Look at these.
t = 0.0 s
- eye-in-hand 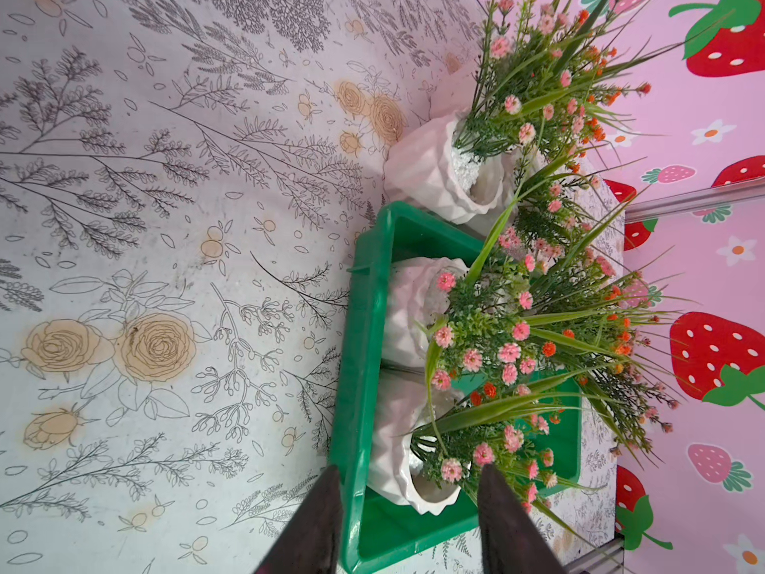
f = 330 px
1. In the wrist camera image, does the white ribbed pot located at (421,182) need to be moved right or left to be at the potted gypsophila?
Right.
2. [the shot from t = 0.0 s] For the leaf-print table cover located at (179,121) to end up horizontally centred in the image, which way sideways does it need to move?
Right.
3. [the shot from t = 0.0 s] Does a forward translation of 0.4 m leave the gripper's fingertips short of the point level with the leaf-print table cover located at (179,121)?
No.
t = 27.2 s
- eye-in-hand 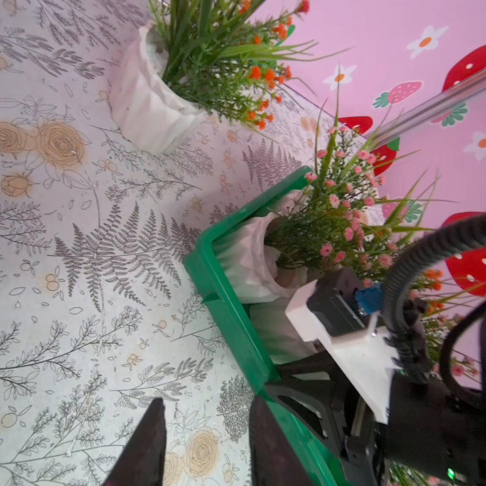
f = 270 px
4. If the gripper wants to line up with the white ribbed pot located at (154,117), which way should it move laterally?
Left.
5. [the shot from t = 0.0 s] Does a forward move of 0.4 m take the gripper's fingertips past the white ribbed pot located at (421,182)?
Yes.
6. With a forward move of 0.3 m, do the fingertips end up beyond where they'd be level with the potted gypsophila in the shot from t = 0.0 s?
Yes.
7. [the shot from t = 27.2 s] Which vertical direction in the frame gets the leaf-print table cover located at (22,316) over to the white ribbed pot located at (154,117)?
Up.
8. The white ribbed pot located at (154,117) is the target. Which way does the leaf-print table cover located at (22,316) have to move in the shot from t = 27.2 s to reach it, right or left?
Right.
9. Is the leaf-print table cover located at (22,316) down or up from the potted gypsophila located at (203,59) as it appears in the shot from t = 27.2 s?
Down.
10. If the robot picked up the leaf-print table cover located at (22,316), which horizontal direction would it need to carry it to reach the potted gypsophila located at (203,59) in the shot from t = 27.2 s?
Right.
